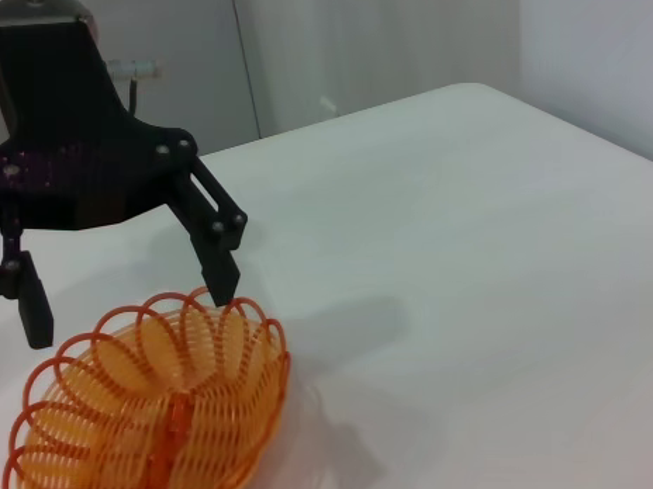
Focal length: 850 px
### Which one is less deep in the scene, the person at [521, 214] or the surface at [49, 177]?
not visible

### What's the z-distance of the basket at [109, 461] from the camera in inches? Number only.
17.0

